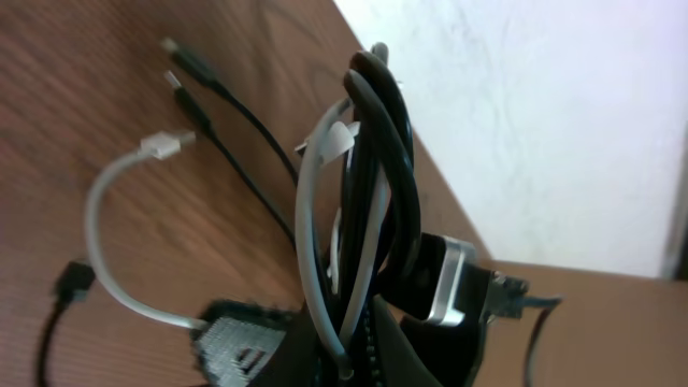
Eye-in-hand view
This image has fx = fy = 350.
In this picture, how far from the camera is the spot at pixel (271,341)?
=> 12.4 centimetres
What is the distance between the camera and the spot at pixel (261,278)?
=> 36.0 centimetres
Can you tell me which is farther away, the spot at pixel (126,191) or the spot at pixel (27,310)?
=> the spot at pixel (126,191)
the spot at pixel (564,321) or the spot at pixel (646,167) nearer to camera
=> the spot at pixel (646,167)
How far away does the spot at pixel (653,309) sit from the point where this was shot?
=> 72.9 centimetres
